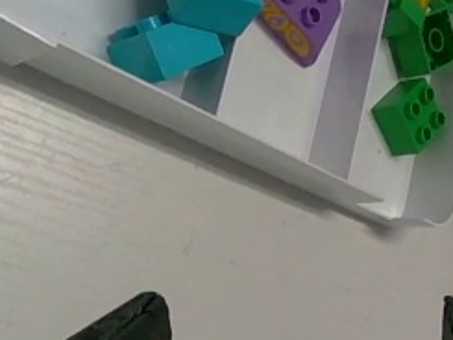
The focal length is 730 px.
Input: Turning the photo upside down by flipping it top to bottom, on which side would the green brick at pixel (x=411, y=121) appear, right or left?
Output: right
Input: Hit the green brick at pixel (x=411, y=121) sideways toward the nearest side edge of the frame. Which way is that, right or left?
Output: right
